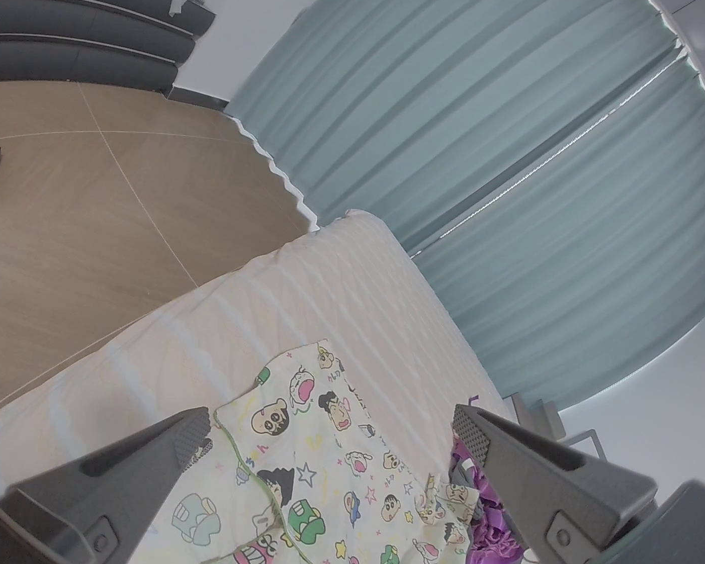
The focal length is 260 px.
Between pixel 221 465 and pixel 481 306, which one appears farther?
pixel 481 306

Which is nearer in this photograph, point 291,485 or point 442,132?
point 291,485

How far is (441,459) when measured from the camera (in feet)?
1.61

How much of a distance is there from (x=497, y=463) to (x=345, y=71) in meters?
1.77

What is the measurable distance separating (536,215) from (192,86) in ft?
6.98

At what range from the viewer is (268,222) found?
1260 millimetres

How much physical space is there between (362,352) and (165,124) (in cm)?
140.3

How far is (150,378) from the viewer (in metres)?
0.19

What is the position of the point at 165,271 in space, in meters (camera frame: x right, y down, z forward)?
(-0.563, -0.032, 0.669)

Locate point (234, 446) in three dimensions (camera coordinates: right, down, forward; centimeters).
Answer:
(-11.4, 16.4, 21.6)

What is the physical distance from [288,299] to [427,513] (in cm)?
45.2

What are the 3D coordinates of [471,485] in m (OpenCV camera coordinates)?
(0.263, 0.432, 0.443)

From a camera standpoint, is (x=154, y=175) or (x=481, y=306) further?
(x=481, y=306)

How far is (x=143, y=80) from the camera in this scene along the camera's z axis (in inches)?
34.47

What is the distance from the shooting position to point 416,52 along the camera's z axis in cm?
113.2

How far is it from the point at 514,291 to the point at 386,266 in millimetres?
1037

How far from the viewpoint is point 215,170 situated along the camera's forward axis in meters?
1.13

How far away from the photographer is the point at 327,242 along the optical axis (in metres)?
0.67

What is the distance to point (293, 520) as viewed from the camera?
0.679 ft

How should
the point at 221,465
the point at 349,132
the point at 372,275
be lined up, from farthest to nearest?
the point at 349,132 > the point at 372,275 > the point at 221,465

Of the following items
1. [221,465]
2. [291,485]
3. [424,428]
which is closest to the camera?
[221,465]

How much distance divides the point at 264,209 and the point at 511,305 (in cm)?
154.7

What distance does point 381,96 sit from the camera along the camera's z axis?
128.6 centimetres
